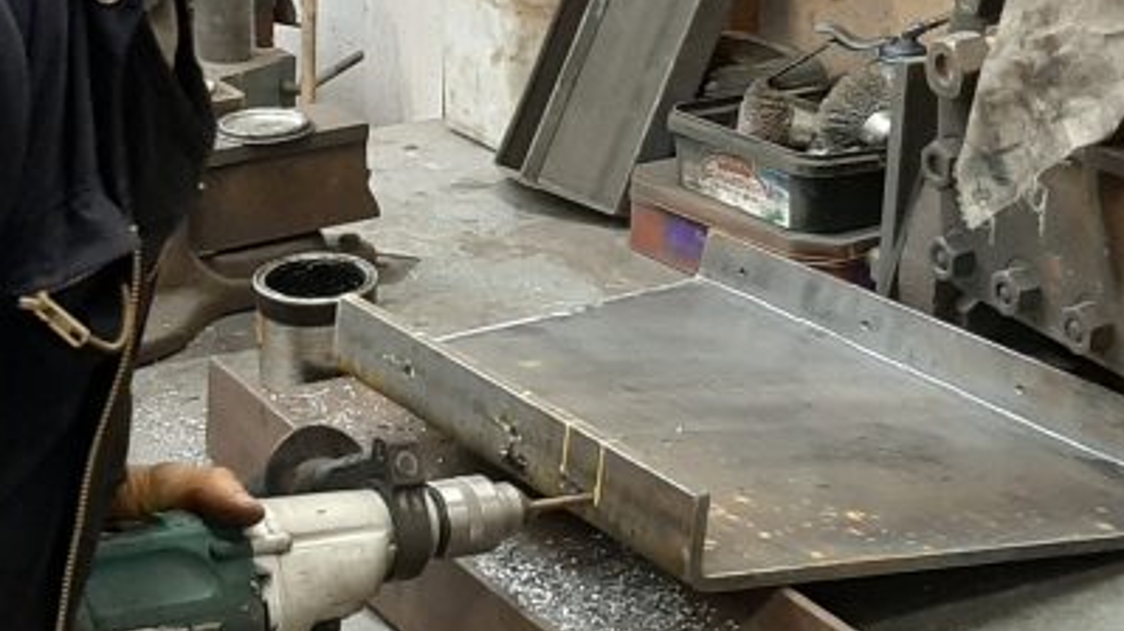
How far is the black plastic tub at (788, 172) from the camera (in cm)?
185.0
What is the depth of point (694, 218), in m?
1.934
